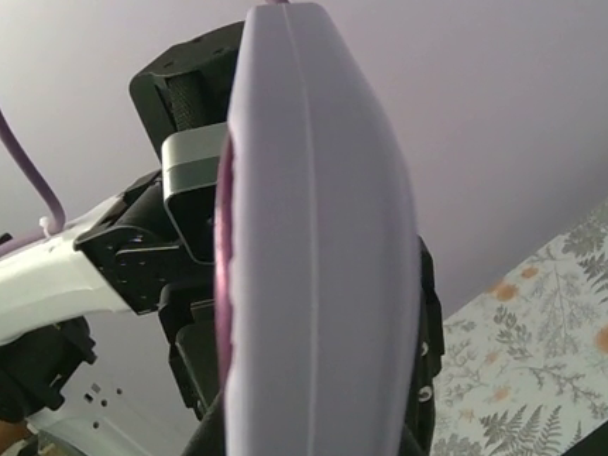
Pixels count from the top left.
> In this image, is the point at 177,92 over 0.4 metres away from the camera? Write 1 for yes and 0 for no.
0
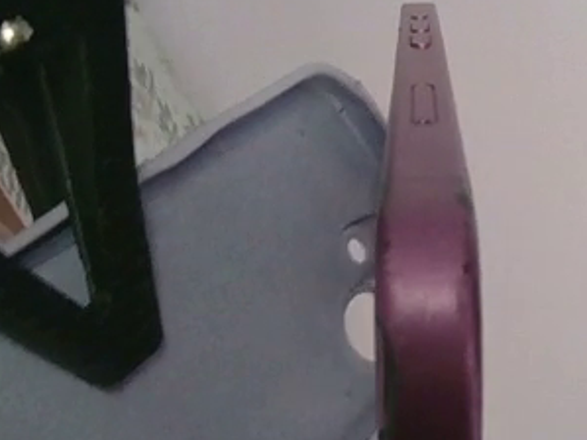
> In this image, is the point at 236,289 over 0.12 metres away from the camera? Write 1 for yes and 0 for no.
1
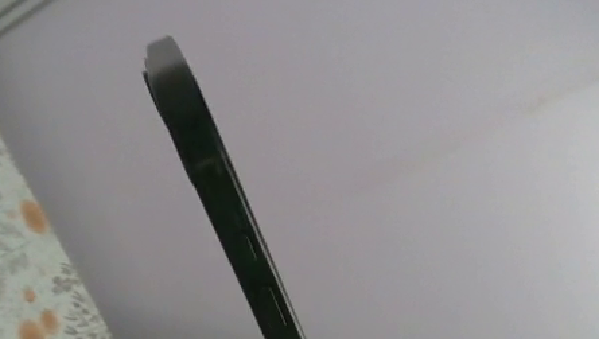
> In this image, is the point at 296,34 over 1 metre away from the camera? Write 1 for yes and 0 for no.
0
